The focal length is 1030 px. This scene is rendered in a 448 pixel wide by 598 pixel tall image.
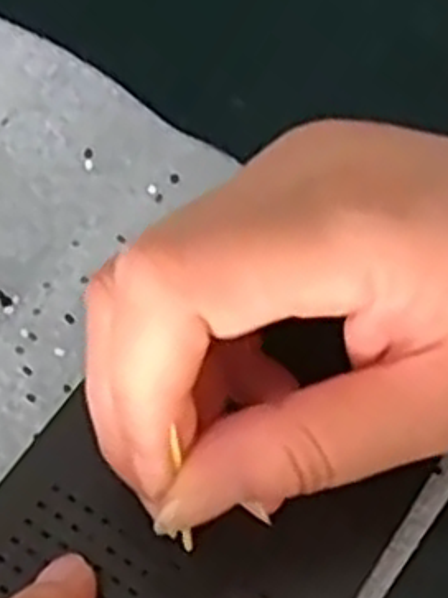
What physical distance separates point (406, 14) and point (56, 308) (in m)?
0.187

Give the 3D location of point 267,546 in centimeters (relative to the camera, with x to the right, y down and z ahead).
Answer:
(1.0, 5.6, 22.8)

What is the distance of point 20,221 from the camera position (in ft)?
0.905

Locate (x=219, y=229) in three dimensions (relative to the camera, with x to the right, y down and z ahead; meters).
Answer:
(-0.001, -0.012, 0.181)

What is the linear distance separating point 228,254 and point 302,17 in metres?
0.226

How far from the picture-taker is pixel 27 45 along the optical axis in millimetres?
302

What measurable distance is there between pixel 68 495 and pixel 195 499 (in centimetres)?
4.7

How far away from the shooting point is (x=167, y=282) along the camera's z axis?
17.7 centimetres

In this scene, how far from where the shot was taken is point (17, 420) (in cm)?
24.4

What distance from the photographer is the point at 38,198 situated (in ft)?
0.919

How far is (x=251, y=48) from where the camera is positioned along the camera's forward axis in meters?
0.391

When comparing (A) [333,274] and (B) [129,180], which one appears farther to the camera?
(B) [129,180]

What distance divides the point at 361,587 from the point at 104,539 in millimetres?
58

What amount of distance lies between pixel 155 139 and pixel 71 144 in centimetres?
2.3

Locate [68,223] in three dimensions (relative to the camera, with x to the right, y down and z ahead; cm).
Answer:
(-4.2, -2.0, 27.8)

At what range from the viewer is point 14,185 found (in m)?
0.281

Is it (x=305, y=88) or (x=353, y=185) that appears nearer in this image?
(x=353, y=185)

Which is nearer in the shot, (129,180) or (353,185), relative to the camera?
(353,185)

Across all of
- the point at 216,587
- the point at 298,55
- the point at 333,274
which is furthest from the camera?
the point at 298,55

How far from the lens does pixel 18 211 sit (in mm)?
277

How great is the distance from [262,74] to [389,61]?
46 millimetres

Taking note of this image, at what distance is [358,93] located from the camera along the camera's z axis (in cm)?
39.2

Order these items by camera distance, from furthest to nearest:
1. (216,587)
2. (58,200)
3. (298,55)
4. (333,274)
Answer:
(298,55)
(58,200)
(216,587)
(333,274)
